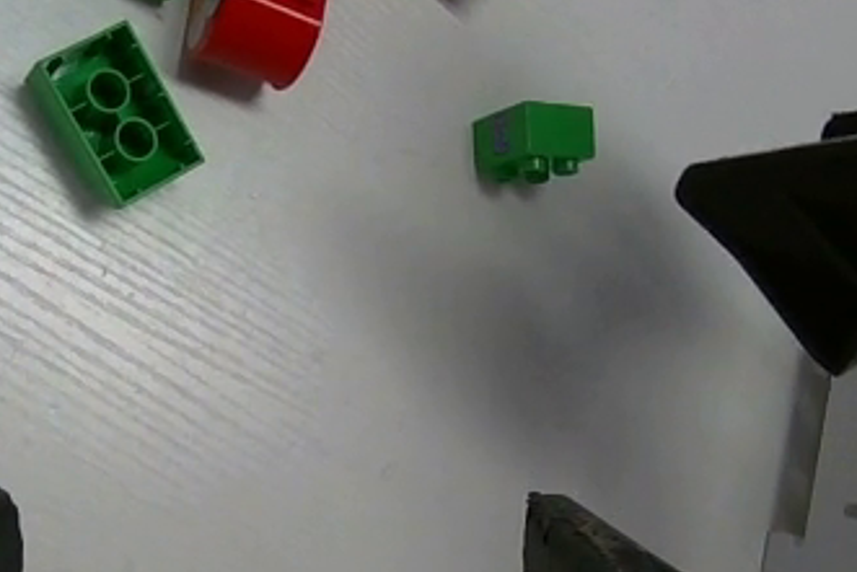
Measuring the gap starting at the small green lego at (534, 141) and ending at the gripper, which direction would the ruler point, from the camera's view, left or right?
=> left
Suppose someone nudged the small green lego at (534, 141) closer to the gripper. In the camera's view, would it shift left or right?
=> left
